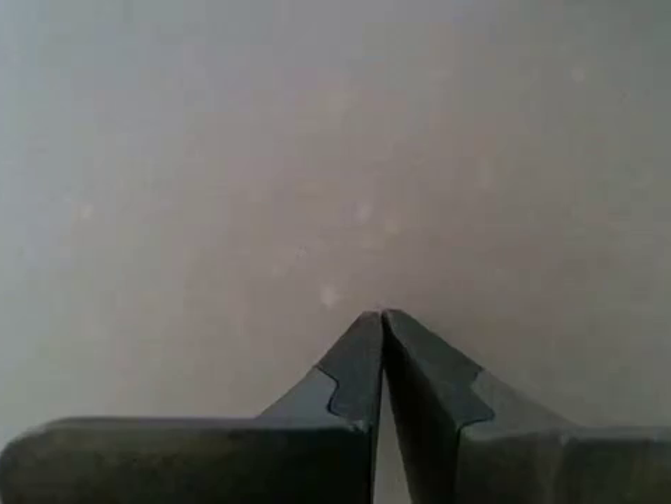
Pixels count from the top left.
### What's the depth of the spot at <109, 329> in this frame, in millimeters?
About 135 millimeters

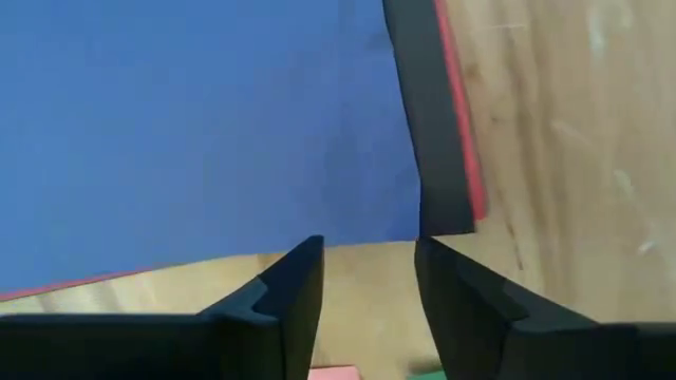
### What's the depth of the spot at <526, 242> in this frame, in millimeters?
About 121 millimeters

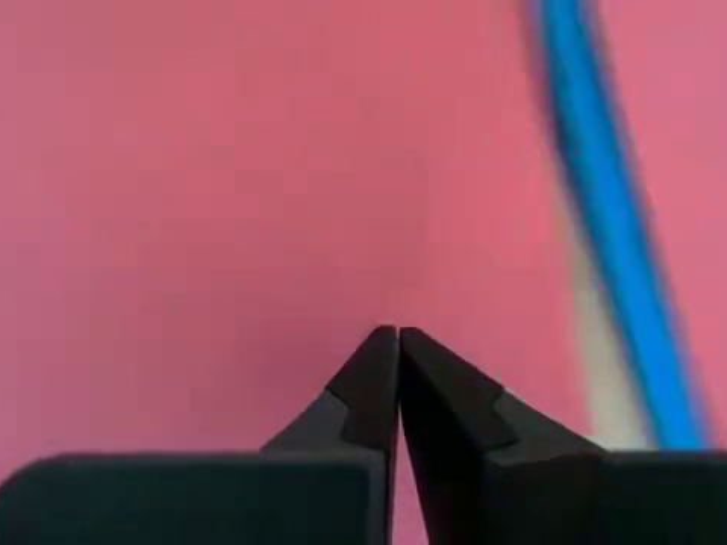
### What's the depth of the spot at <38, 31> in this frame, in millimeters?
About 113 millimeters

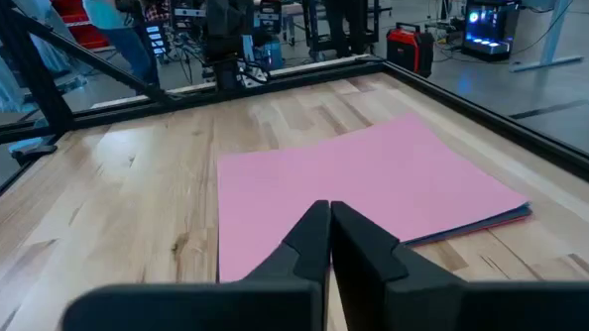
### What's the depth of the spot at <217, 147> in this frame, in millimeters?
About 543 millimeters

